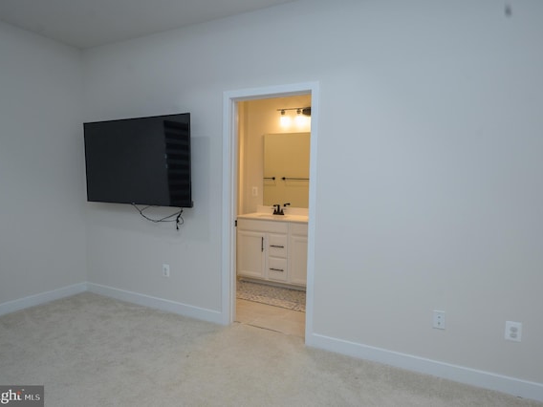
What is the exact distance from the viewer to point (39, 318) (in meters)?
3.00

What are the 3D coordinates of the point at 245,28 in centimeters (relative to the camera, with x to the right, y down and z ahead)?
(-21, -141, 263)

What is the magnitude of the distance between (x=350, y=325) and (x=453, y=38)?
2024mm

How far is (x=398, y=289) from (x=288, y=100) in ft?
9.29

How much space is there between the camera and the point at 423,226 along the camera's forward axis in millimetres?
2111

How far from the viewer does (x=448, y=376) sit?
207cm

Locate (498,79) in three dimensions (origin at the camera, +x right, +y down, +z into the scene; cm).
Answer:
(134, -73, 187)

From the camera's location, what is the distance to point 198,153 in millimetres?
2922

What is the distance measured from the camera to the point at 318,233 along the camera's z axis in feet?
8.01

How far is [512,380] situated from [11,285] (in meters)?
4.09

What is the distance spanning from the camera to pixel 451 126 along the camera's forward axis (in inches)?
78.7

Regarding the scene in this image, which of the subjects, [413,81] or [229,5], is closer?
[413,81]

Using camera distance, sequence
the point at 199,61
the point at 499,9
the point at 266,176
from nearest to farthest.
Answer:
the point at 499,9 < the point at 199,61 < the point at 266,176

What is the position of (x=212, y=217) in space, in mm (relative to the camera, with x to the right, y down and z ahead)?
(-515, 123, 2895)

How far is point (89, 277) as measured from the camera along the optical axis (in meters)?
3.75

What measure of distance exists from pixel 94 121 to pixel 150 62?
98 cm

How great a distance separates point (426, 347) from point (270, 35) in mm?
2521

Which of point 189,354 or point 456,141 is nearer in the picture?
point 456,141

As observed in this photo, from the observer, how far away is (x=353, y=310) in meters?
2.35

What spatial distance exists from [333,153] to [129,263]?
240 cm

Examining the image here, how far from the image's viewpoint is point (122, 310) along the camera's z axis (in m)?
3.19

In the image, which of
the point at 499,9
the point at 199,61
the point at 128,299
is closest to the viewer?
the point at 499,9

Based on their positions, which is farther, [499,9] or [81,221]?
[81,221]
